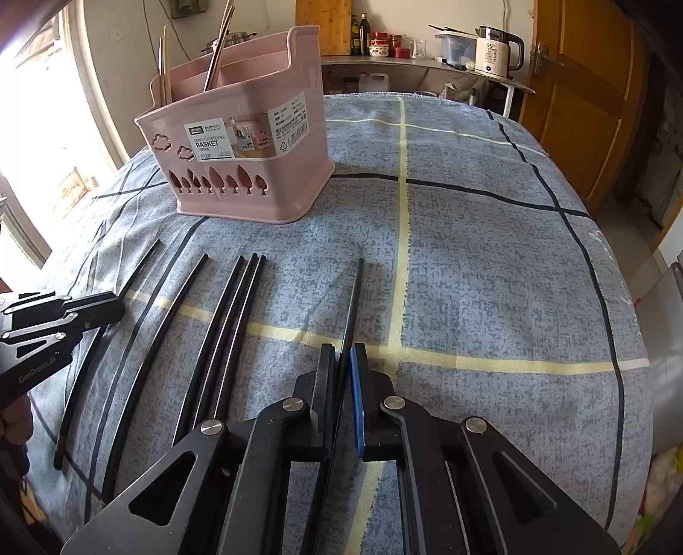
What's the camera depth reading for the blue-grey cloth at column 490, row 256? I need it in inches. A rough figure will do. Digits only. 6
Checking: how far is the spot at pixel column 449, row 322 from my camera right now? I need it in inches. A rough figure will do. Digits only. 5
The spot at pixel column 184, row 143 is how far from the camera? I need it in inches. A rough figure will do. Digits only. 6
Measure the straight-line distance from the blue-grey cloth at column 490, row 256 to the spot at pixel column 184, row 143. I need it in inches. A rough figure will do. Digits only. 9
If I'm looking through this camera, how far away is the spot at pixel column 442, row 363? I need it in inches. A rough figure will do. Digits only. 5
